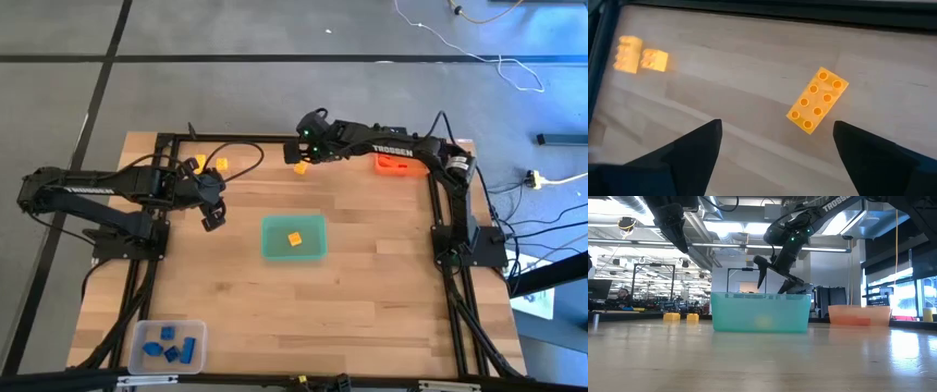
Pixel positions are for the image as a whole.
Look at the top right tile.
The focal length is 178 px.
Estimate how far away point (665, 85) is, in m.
0.29
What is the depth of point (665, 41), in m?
0.30
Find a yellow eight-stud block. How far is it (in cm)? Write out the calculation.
Pixel: (818, 100)
Edge pixels: (798, 125), (835, 74)
Span in the image = √((835 - 798)² + (125 - 74)²) = 63 px
Physical span ≈ 6.4 cm
Depth = focal length × physical span / span in the image = 178 × 6.4 / 63 = 18.1 cm
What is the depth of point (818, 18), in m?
0.20
